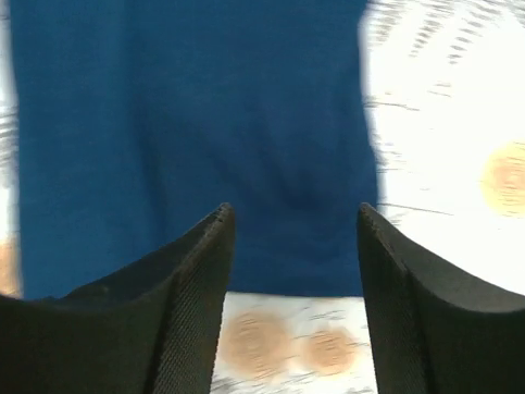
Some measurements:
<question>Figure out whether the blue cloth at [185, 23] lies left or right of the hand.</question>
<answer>Left</answer>
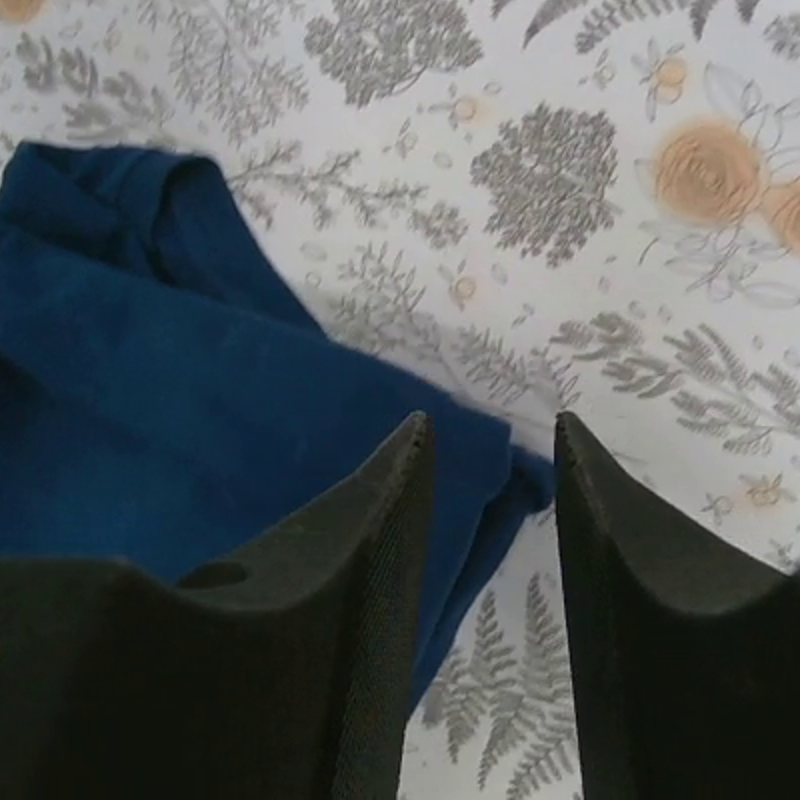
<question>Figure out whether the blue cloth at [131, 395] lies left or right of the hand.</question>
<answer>Left</answer>
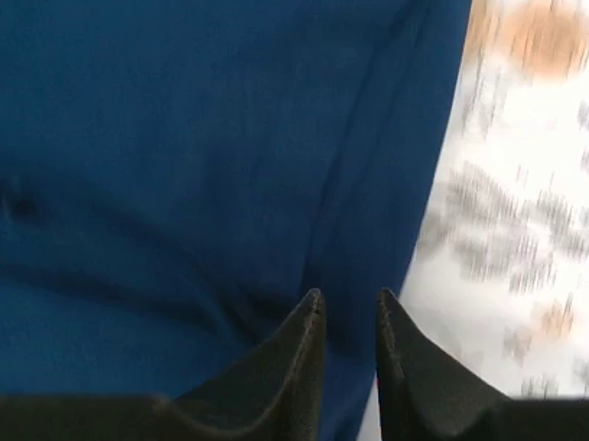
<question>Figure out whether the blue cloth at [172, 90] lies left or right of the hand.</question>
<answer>Left</answer>
